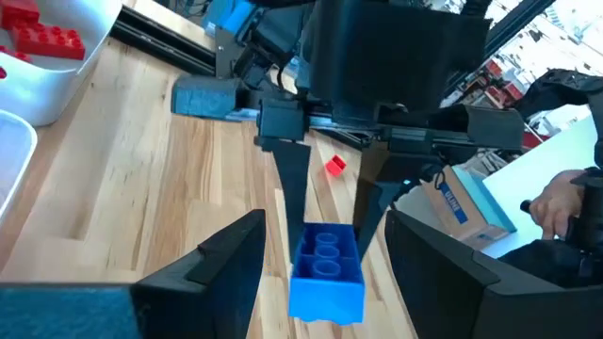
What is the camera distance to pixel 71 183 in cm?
29.4

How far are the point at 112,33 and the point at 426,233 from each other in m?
0.54

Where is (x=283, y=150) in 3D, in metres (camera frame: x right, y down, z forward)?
(-0.012, -0.013, 0.179)

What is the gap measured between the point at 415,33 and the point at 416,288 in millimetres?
83

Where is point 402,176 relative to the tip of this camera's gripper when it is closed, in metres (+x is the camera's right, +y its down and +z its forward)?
(0.054, -0.016, 0.086)

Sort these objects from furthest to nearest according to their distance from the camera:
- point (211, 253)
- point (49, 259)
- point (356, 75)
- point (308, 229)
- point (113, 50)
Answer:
1. point (113, 50)
2. point (49, 259)
3. point (308, 229)
4. point (356, 75)
5. point (211, 253)

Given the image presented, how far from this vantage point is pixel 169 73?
0.49 metres

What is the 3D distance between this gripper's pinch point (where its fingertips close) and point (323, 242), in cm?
6.4

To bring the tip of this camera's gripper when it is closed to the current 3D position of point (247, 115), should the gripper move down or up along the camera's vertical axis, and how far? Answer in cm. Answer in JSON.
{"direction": "up", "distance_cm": 5.2}

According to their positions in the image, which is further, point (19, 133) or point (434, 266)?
point (19, 133)

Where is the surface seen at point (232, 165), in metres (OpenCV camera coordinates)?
(-0.105, -0.010, 0.452)

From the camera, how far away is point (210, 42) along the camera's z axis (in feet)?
2.01

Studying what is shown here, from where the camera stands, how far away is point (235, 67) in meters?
0.56

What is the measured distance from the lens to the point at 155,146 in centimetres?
38.5

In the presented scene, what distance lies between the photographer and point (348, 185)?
2.047 feet

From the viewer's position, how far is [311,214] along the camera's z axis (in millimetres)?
496

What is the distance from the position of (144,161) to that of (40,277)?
0.517 feet

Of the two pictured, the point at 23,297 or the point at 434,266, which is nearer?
the point at 23,297

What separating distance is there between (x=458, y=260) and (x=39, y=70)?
33.7 centimetres

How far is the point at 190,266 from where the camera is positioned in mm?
65

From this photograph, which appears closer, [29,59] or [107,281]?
[107,281]

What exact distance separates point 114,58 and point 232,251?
478 mm

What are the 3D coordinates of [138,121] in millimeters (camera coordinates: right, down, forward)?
(-214, -66, 393)

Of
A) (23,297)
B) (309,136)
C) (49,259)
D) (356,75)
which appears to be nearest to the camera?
(23,297)

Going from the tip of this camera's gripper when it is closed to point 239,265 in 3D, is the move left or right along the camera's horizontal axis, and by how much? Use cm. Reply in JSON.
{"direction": "left", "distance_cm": 2.5}

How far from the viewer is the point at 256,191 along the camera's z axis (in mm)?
450

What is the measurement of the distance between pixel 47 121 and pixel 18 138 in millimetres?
100
